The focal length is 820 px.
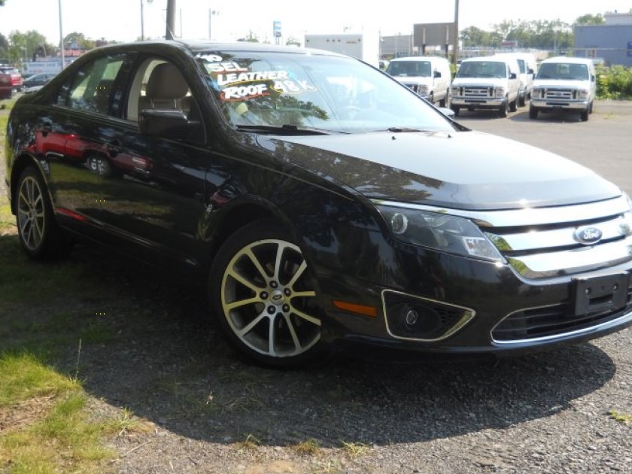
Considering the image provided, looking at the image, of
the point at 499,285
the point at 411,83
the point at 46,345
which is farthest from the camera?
the point at 411,83

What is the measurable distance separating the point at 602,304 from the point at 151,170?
2.48 meters

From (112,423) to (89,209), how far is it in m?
2.14

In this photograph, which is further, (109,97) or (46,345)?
(109,97)

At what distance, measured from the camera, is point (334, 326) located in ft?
11.8

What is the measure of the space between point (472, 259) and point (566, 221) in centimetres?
54

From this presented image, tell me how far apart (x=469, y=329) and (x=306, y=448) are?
2.74 ft

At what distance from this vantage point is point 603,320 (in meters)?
3.74

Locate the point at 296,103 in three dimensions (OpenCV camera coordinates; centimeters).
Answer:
(-11, -75, 463)

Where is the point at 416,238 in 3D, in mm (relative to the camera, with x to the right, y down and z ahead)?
(419, 8, 3417)

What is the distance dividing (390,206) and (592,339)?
3.69ft

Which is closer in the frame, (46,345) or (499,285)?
(499,285)

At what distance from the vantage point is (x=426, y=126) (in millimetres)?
4972

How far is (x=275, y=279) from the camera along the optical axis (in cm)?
388

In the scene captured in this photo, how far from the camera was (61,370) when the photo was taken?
3.95 metres

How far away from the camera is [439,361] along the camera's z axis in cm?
347

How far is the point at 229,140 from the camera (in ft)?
13.8

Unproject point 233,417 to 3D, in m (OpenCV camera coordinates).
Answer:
(-0.35, 0.76, 3.46)

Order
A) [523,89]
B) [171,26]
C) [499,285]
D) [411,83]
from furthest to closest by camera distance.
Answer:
[523,89], [411,83], [171,26], [499,285]

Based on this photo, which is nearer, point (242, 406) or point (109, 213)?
point (242, 406)

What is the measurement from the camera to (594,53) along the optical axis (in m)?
60.2

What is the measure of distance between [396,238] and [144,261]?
1866mm

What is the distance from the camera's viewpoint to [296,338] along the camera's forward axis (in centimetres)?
385
